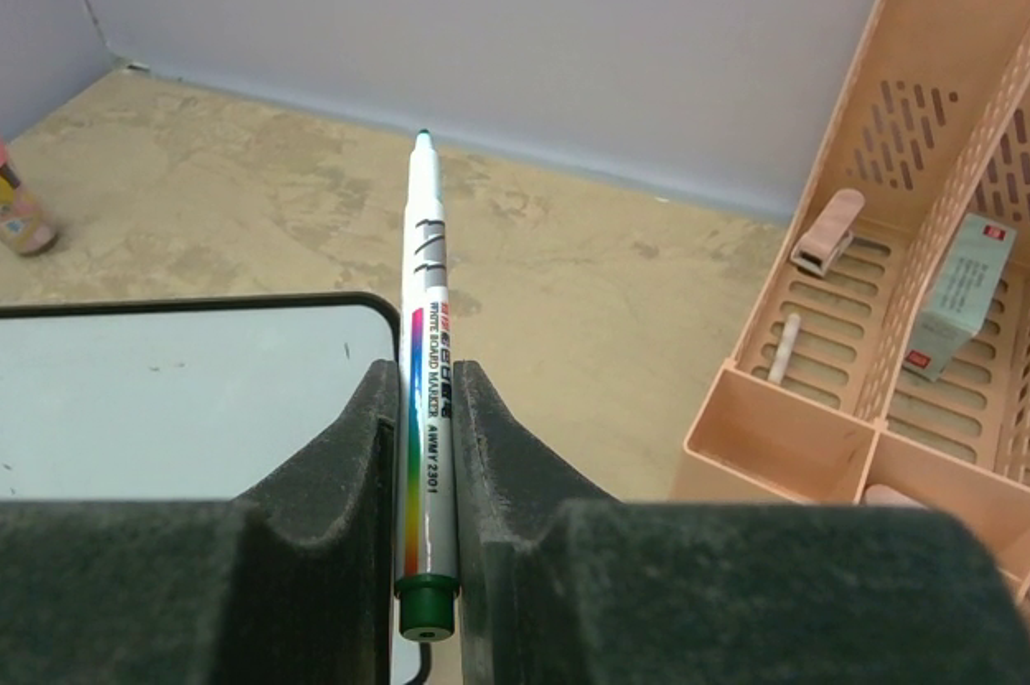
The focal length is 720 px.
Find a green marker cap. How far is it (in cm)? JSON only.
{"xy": [424, 590], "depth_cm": 10.7}
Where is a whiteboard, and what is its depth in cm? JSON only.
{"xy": [114, 400], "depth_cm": 33.8}
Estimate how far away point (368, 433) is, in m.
0.101
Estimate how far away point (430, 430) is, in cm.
12.8
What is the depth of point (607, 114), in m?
0.635
